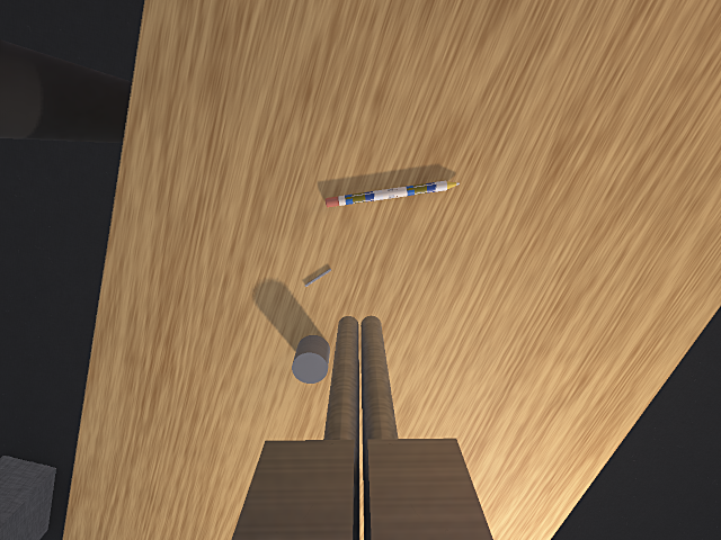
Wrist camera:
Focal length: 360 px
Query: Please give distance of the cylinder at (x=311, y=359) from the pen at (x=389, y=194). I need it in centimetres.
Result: about 17 centimeters
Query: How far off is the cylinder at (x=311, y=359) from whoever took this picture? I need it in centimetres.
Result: about 34 centimeters
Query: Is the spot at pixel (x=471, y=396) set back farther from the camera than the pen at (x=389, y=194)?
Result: yes
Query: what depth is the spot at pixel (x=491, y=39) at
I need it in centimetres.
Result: about 29 centimeters
